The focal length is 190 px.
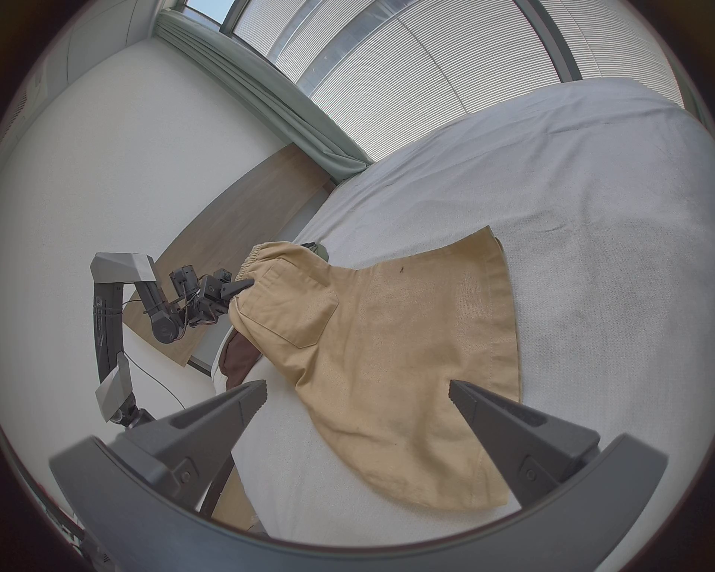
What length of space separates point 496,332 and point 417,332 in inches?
3.18

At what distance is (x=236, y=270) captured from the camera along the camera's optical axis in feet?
2.88

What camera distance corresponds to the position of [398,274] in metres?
0.27

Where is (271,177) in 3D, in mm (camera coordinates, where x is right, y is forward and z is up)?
(-520, 1034, 671)

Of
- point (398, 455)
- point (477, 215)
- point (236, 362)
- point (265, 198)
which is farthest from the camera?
point (265, 198)

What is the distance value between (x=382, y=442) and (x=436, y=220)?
318 millimetres

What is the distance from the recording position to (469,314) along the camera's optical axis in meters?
0.17

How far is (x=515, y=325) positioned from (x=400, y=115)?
1.24 m

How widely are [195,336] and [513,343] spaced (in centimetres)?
106.8

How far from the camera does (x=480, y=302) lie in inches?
6.60

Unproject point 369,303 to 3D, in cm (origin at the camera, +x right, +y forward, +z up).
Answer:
(2.0, 27.9, -2.4)

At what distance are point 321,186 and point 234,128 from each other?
0.73m

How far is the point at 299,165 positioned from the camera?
1.16 meters

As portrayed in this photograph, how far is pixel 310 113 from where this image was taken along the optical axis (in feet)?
2.97

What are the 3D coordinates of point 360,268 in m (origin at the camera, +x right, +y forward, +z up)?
(0.008, 0.369, 0.035)

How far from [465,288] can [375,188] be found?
1.922 feet

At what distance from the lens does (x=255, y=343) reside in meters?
0.27

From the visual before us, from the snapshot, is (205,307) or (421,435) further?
(205,307)

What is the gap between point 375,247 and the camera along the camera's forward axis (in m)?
0.38

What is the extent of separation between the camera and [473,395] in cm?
6.9

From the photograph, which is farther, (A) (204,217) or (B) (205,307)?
(A) (204,217)

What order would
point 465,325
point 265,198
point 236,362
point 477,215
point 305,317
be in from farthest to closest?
point 265,198
point 236,362
point 305,317
point 477,215
point 465,325

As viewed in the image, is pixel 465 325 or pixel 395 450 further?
pixel 465 325
